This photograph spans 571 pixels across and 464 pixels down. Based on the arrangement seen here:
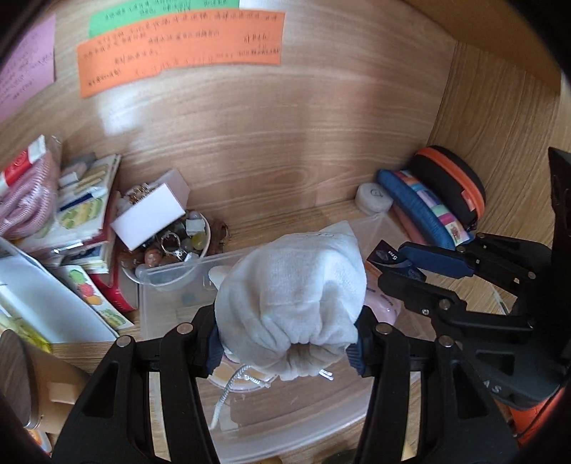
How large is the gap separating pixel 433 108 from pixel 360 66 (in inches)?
7.62

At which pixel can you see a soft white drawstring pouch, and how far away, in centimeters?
(293, 296), 7.5 centimeters

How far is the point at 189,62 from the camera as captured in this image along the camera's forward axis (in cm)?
14.4

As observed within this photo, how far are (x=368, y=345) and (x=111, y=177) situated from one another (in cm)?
22.0

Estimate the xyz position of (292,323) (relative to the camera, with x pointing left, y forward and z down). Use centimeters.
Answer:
(-0.2, 7.1, 3.2)

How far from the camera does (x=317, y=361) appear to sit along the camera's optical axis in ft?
0.272

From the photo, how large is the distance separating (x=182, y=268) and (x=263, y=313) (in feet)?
0.429

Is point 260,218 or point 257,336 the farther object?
point 260,218

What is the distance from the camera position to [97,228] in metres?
0.114

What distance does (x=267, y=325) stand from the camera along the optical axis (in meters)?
0.071

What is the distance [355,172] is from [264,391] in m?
0.328

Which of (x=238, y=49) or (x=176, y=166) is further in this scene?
(x=176, y=166)

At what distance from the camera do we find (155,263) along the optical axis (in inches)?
7.09

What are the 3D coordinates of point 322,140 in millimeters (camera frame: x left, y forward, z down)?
(-49, 271, -120)

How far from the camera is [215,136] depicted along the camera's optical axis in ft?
0.701

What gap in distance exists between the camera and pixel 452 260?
0.373 ft

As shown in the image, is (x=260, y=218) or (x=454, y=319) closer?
(x=454, y=319)

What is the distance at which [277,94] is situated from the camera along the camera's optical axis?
8.10 inches
